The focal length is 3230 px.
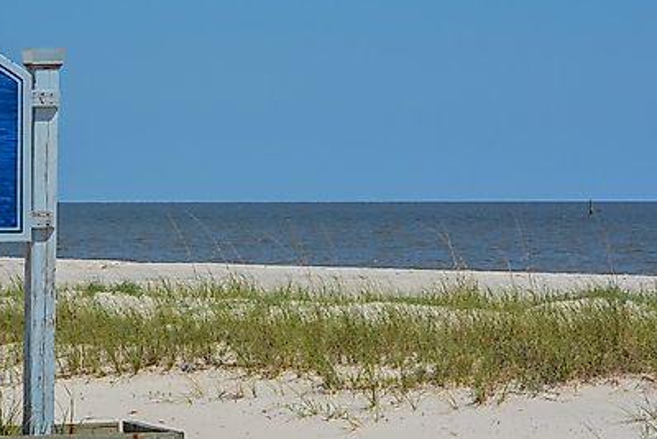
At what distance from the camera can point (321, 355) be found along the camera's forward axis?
78.8ft

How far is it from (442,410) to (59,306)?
964cm

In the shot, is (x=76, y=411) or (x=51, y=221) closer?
(x=51, y=221)

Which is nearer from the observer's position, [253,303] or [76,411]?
[76,411]

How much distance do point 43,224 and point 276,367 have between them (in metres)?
9.86

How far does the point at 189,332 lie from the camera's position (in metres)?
26.0

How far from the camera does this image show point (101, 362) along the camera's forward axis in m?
25.1

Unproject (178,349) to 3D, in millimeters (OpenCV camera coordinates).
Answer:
(-1180, 1020, 25362)

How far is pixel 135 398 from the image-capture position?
23.7 metres

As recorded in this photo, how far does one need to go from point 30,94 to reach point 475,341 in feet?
34.4

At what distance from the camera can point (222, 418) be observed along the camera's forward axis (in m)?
22.5

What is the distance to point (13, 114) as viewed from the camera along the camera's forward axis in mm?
14257

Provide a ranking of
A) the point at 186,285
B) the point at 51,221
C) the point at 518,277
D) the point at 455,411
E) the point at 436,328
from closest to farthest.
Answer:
the point at 51,221
the point at 455,411
the point at 436,328
the point at 186,285
the point at 518,277

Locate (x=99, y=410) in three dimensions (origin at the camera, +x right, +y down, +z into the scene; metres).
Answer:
(-1.65, 1.38, 23.28)

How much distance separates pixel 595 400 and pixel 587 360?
3.40ft

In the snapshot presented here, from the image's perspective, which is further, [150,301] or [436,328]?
[150,301]

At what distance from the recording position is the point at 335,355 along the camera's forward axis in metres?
24.5

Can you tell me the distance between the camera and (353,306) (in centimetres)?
3024

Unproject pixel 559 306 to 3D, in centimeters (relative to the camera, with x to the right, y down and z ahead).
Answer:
(198, 75, 2787)

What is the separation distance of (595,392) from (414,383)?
1372 millimetres

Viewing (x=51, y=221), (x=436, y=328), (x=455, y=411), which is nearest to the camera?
(x=51, y=221)

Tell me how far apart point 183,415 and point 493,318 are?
3.90 meters

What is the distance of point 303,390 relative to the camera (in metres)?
23.2
